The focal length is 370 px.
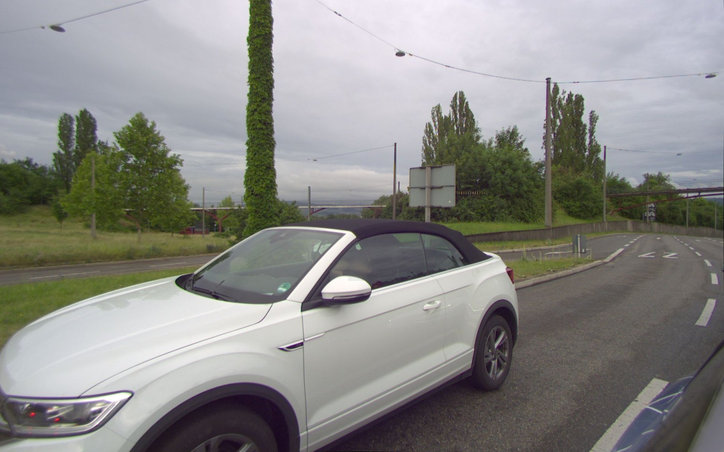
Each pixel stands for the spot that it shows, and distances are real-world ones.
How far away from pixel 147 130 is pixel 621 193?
71.3 meters

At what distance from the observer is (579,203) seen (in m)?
45.1

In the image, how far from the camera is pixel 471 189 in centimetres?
3395

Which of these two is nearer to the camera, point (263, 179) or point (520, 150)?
point (263, 179)

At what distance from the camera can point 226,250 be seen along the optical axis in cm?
329

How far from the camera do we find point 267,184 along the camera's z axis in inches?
561

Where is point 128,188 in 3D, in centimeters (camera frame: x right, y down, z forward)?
(-1728, -243, 2829)

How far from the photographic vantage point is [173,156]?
99.9 feet

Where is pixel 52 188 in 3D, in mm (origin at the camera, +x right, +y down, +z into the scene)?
(-64100, -6735, 78794)

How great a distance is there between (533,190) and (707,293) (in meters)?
27.2

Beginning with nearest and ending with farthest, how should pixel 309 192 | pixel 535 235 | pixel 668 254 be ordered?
1. pixel 309 192
2. pixel 668 254
3. pixel 535 235

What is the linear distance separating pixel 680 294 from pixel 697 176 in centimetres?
8521

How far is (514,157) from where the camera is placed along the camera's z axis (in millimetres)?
32736

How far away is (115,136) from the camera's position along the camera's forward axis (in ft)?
95.4

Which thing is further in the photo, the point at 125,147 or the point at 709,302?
the point at 125,147

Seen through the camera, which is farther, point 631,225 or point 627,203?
point 627,203

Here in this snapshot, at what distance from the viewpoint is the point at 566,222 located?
34605 millimetres

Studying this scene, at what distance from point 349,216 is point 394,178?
40020 millimetres

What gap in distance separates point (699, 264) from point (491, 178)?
21.0m

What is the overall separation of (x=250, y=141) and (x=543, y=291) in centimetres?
1106

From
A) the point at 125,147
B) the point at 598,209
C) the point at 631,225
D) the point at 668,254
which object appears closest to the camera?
the point at 668,254

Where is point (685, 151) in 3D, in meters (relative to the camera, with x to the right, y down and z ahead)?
(41.09, -8.46, 46.86)

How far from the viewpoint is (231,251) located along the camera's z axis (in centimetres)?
322
